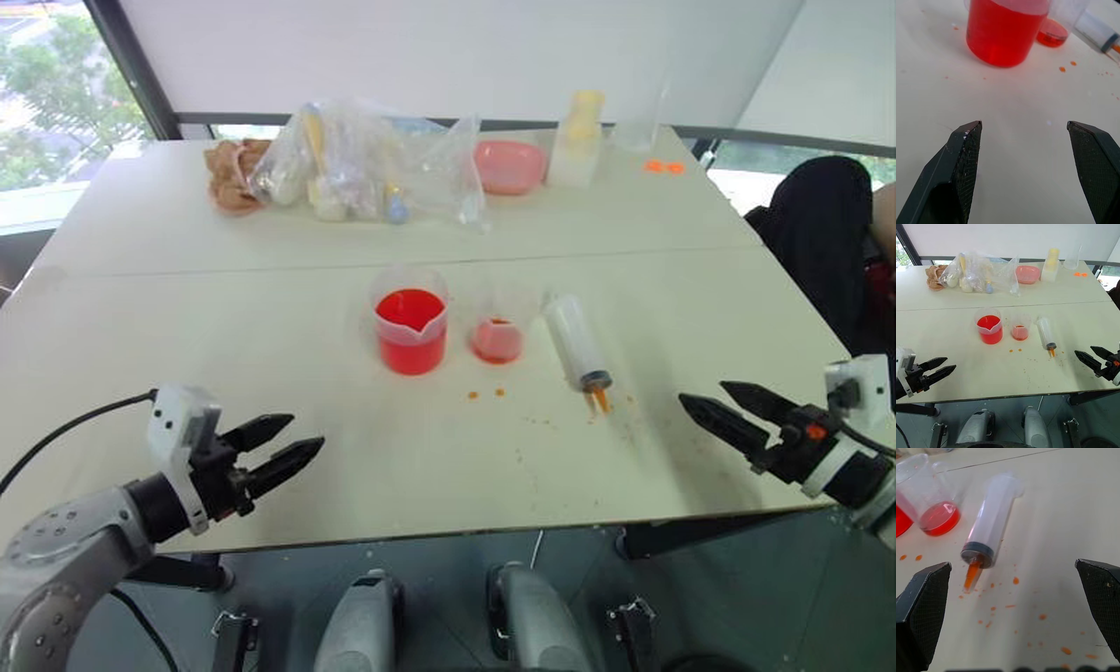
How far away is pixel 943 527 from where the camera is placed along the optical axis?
0.262 m

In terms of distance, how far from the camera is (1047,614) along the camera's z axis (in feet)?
0.518

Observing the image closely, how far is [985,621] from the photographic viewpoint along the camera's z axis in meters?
0.170

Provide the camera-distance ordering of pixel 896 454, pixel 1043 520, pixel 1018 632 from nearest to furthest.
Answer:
pixel 1018 632 → pixel 1043 520 → pixel 896 454

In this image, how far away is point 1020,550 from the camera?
0.203 m

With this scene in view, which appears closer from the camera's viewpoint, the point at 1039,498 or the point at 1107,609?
the point at 1107,609

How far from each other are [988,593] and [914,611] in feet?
0.422

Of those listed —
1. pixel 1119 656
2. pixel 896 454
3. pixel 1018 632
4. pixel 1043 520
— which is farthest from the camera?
pixel 896 454

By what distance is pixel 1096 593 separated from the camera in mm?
86

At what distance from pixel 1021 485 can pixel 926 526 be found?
14.9 cm

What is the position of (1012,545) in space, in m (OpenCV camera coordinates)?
(0.004, -0.017, 0.210)

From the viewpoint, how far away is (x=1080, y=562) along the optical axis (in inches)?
4.07

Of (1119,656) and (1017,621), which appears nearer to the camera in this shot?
(1119,656)

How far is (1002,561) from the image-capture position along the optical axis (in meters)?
0.202

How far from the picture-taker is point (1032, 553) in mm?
197

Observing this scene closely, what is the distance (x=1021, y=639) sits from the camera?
0.498ft

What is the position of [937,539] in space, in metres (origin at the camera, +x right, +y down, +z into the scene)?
(-0.105, -0.030, 0.266)

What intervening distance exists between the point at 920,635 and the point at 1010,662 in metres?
0.105

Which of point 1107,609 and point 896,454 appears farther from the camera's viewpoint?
point 896,454

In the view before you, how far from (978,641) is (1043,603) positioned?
0.218 ft

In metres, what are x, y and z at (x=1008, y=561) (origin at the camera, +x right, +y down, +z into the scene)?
(0.000, 0.002, 0.200)

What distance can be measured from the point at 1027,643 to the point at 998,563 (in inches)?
3.42
